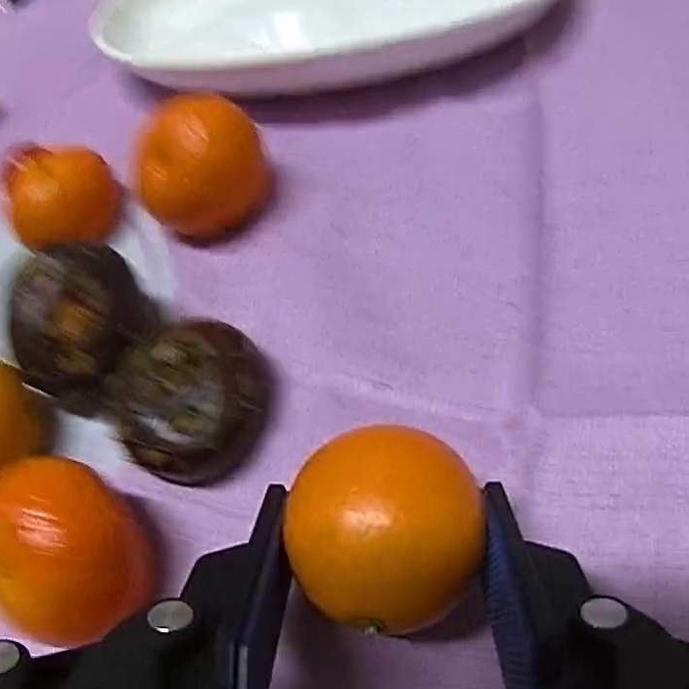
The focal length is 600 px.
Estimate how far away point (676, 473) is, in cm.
12.5
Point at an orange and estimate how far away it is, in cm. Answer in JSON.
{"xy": [384, 528], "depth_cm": 9.4}
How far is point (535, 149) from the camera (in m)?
0.199
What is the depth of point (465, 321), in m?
0.162
